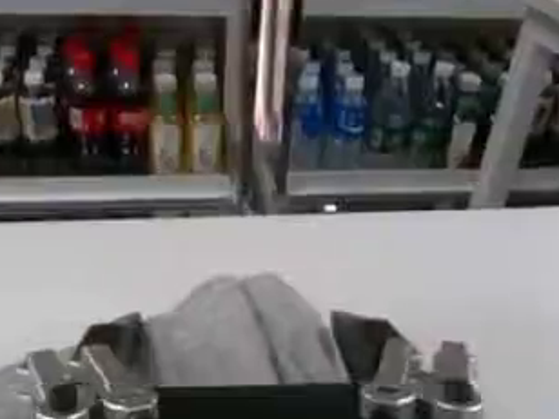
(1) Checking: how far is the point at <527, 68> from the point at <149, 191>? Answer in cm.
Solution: 64cm
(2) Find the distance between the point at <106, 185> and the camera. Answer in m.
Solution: 1.04m
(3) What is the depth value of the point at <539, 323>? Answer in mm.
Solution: 248mm
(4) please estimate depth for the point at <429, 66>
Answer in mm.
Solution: 1134mm
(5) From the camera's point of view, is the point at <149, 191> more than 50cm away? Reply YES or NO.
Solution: YES
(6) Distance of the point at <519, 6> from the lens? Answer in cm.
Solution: 102cm
